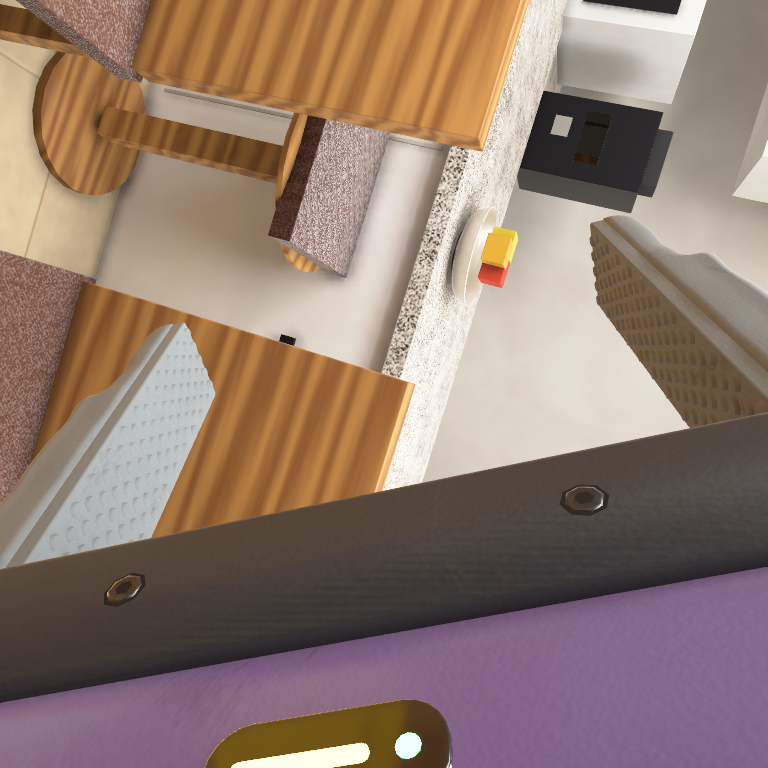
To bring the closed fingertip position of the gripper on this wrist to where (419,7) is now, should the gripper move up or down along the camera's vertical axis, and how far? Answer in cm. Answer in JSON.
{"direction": "up", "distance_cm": 53.2}

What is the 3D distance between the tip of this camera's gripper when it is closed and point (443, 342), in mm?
1740

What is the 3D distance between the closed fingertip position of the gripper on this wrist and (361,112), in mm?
900

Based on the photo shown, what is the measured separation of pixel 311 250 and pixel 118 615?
4.574ft

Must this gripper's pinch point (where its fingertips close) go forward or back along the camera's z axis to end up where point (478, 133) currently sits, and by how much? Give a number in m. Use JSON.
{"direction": "forward", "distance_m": 0.766}

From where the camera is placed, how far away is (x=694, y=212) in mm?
2798

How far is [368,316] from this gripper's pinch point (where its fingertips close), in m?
1.47

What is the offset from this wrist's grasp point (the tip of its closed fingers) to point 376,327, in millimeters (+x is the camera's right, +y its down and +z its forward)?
(-20, -119, 1454)

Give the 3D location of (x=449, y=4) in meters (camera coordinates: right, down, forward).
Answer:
(0.095, -0.550, 0.971)

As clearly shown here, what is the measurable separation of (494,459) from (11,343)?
223.2 cm

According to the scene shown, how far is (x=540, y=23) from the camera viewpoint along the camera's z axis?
1.86 meters

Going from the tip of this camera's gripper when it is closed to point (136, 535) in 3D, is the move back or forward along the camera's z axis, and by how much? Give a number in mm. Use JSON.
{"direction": "back", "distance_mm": 48}

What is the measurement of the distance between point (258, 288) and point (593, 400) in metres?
1.70

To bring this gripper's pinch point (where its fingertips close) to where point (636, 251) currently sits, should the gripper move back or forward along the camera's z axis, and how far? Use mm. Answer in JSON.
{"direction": "back", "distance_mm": 37}

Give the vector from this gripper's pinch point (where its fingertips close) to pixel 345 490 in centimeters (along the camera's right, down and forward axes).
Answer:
(-6.0, 18.0, 82.3)

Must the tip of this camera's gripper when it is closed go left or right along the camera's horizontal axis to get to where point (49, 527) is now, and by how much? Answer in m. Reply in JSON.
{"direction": "left", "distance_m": 0.057}

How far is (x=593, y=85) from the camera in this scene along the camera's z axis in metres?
2.54

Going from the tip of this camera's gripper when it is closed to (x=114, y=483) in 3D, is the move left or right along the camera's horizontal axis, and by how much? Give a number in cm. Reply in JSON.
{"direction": "left", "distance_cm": 5.5}

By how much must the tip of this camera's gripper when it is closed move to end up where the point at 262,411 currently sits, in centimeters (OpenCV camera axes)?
(-19.2, 6.2, 86.4)

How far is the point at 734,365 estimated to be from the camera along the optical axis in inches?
3.99
